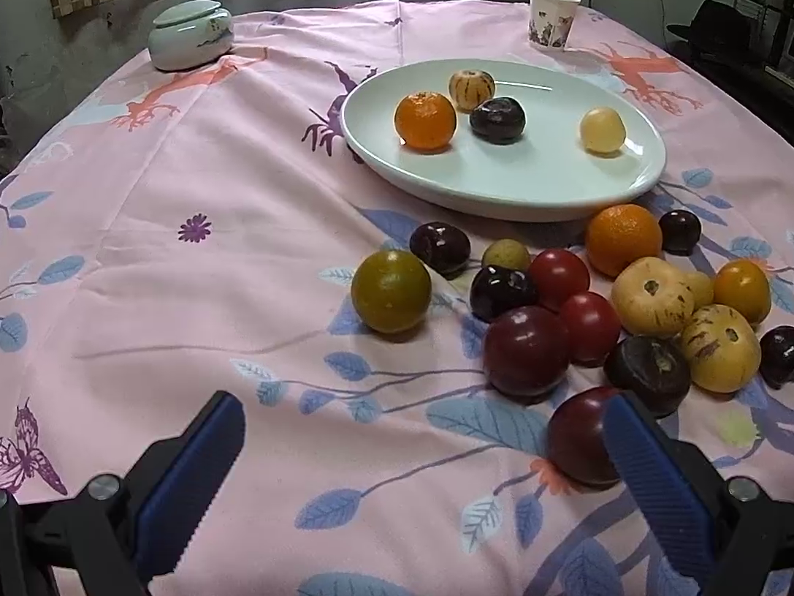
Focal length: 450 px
1. Rotating the image by a half turn, which half holds the white plate located at (541, 176), right or left?
[A] left
[B] right
[A] left
2. If you rotated this photo by 180 degrees, would the orange located at (623, 235) be the lower of the two, compared with the dark fruit located at (525, 344)?
[A] yes
[B] no
[A] yes
3. Zoomed in at the top of this image and scrolling down, which of the paper cup or the dark fruit located at (525, 344) comes into view first?
[A] the dark fruit
[B] the paper cup
[B] the paper cup
4. The dark fruit located at (525, 344) should sit in the middle of the final image. Adding canvas is not allowed, only trimming: which side, right or left?
[A] left
[B] right
[A] left
5. To tow the paper cup closer to the centre of the photo, which side of it should the rope be tied to, left or right?
[A] right
[B] left
[B] left
6. Where would you grab the paper cup, its right or left side, to pull it in toward the middle of the image?
[A] right
[B] left
[B] left
